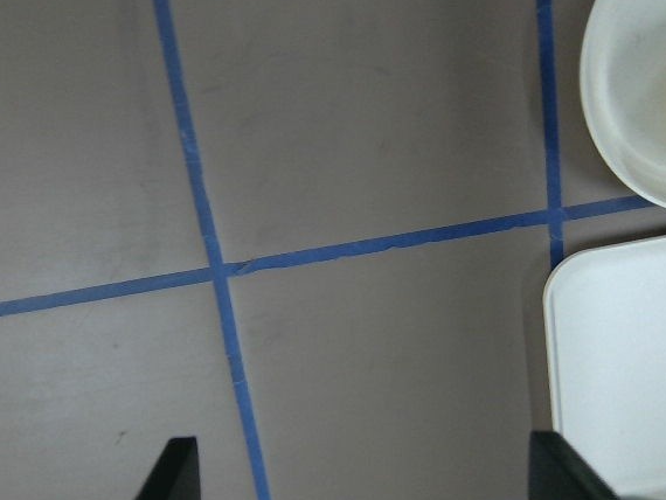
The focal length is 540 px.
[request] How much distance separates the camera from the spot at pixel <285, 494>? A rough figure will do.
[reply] 43 centimeters
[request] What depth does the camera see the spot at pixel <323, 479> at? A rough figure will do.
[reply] 43 centimeters
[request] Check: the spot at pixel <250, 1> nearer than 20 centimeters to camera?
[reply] No
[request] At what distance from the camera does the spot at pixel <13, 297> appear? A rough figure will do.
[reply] 37 centimeters
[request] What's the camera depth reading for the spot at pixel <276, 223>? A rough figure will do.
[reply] 37 centimeters
